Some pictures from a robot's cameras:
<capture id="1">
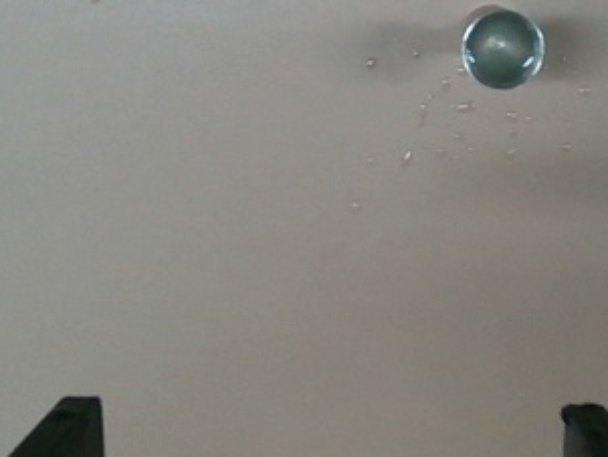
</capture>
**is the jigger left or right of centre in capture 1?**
right

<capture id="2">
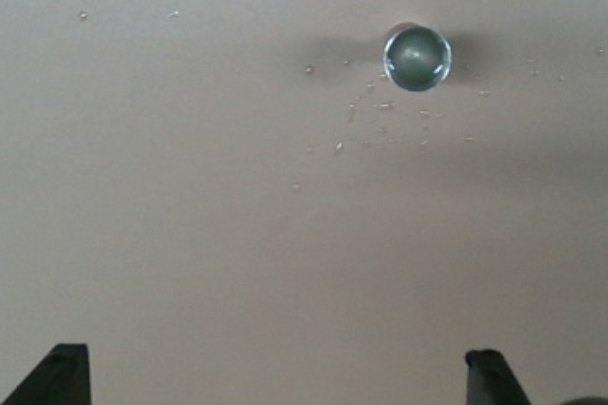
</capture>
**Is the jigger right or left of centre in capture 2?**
right

